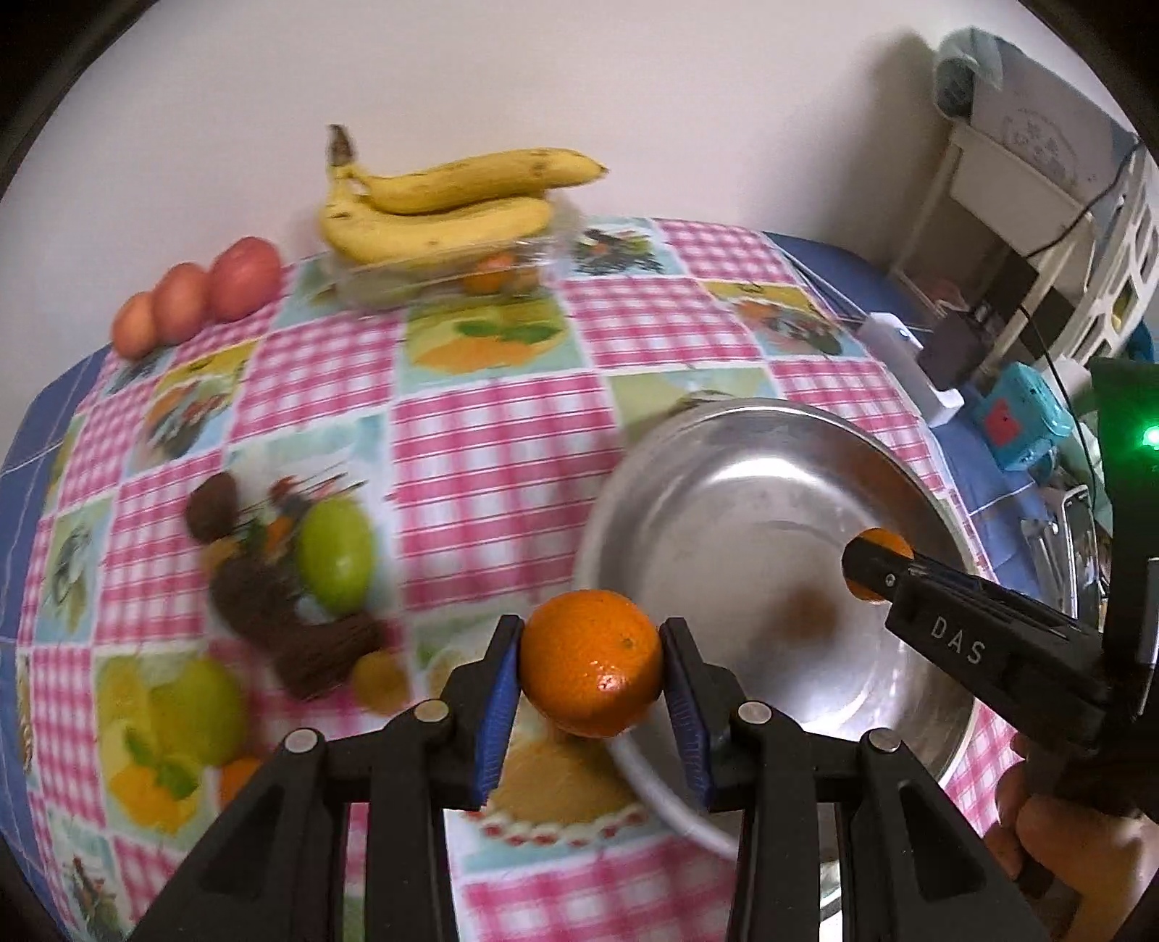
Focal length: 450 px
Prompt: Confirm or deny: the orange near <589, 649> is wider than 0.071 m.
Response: Nope.

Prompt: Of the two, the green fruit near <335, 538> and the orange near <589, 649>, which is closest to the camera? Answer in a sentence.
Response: Of the green fruit near <335, 538> and the orange near <589, 649>, the shallower in depth is the orange.

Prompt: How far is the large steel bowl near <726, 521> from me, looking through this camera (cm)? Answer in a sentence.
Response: The distance from the camera to the large steel bowl near <726, 521> is 22.7 cm.

